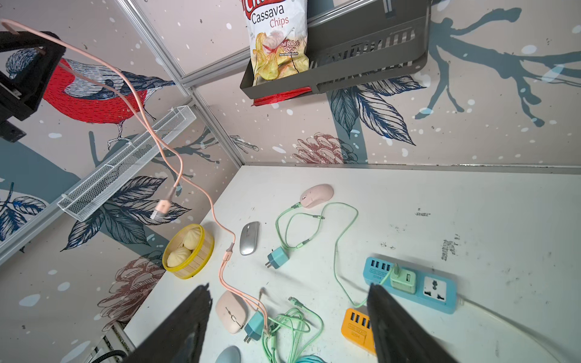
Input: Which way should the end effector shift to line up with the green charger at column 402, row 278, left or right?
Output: right
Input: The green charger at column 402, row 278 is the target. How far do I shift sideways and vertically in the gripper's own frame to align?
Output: right 8.0 inches / down 8.9 inches
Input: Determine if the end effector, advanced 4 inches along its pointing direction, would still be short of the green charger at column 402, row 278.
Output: yes
